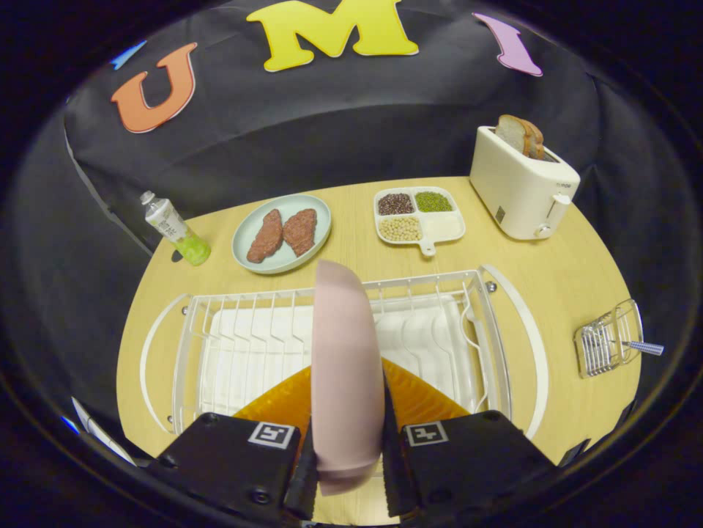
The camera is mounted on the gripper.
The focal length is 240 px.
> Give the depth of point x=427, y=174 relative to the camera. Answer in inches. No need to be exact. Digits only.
23
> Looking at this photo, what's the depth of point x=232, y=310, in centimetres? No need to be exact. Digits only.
35
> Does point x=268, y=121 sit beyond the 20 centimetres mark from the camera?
yep
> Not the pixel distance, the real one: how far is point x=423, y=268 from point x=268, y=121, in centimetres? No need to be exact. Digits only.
51
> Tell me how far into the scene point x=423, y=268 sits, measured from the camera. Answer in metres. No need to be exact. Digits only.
0.37
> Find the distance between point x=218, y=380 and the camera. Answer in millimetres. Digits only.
271
